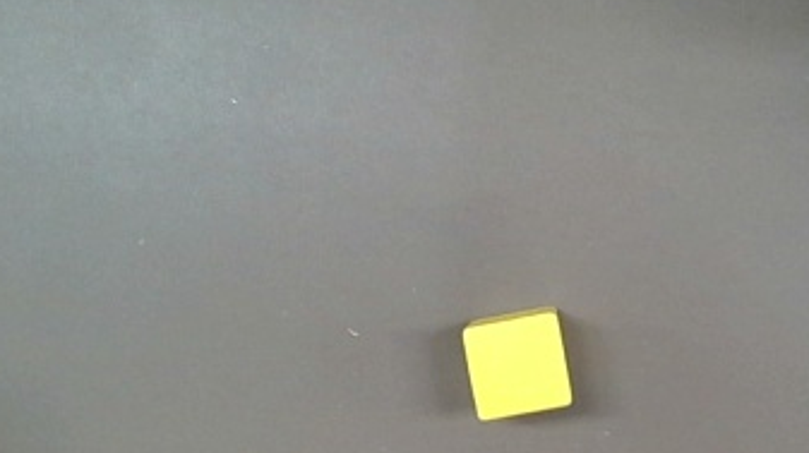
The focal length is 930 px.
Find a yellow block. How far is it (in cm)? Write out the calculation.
Location: (514, 351)
Edge pixels: (508, 316), (525, 413)
Size in the image = √((525 − 508)² + (413 − 316)²) = 98 px
Physical size ≈ 5.1 cm
Depth = focal length × physical size ÷ size in the image = 930 × 5.1 ÷ 98 = 48.4 cm
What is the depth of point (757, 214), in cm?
51.1
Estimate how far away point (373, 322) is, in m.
0.527
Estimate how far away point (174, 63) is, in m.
0.514
